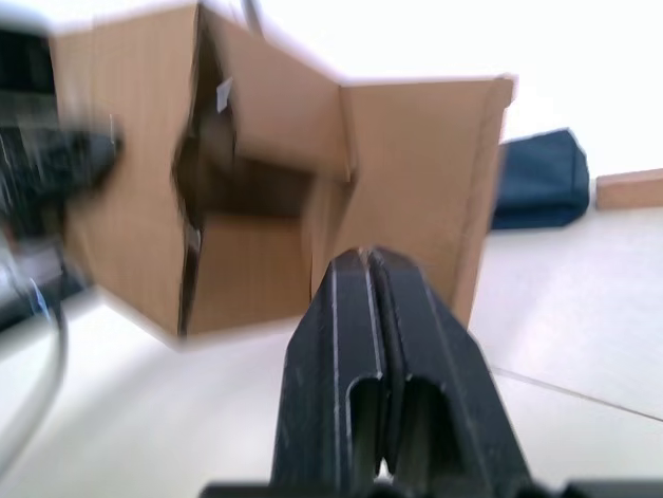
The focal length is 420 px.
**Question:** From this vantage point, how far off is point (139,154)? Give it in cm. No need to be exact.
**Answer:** about 13 centimeters

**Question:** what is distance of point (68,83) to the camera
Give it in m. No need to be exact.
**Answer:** about 0.16 meters

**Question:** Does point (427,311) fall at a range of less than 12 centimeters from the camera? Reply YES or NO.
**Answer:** YES

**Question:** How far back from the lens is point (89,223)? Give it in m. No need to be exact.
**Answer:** about 0.16 meters

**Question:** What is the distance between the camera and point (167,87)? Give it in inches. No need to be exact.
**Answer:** about 5 inches

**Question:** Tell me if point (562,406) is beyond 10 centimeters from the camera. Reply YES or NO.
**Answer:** YES

